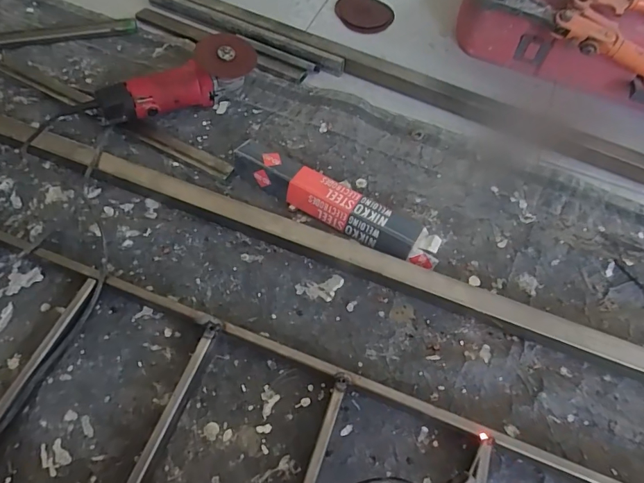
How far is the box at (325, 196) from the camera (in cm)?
65.7
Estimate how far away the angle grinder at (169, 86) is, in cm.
74.8
